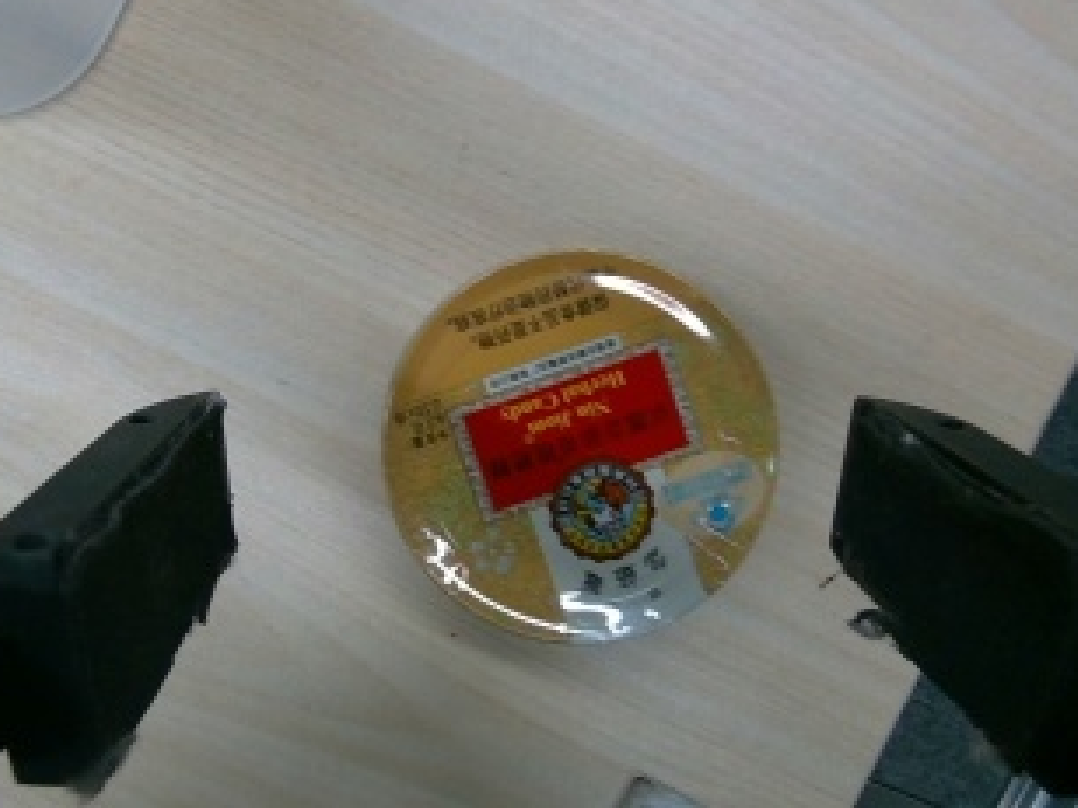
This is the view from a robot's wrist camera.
Please work out how wide the round golden candy tin is.
Options: 0.137 m | 0.069 m
Answer:
0.069 m
